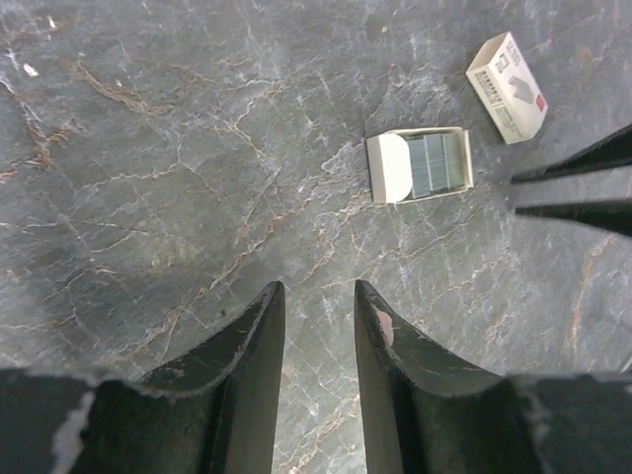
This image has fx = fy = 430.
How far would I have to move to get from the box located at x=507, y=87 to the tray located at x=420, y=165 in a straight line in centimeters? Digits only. 8.3
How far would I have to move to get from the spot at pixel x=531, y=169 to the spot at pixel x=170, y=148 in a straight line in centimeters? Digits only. 23.3
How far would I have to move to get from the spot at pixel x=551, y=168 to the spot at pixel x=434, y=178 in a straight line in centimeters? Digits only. 8.0
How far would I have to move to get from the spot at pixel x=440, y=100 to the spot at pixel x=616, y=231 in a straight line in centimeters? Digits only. 10.8
